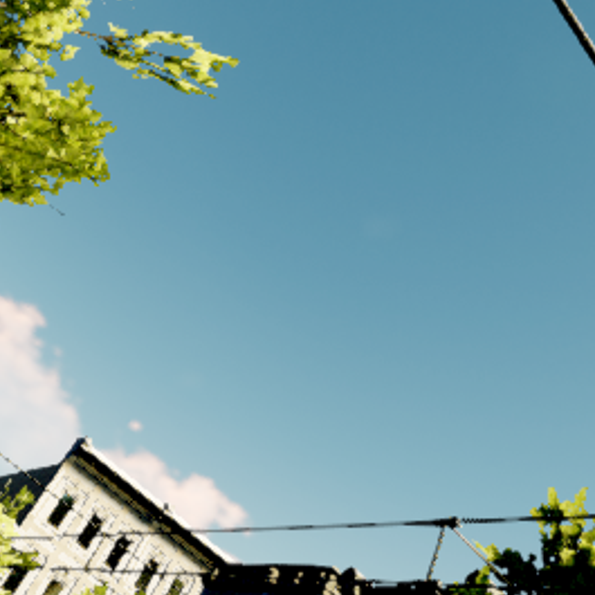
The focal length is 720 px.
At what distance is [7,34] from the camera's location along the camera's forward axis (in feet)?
17.4

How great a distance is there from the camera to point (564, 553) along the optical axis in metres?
13.6

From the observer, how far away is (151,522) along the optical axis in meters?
32.1

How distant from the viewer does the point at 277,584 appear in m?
26.3

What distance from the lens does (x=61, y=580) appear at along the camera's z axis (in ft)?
94.7

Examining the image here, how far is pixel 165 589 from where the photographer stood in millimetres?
31811

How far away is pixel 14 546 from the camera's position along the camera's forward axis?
26.8 meters

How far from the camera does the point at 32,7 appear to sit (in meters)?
5.12
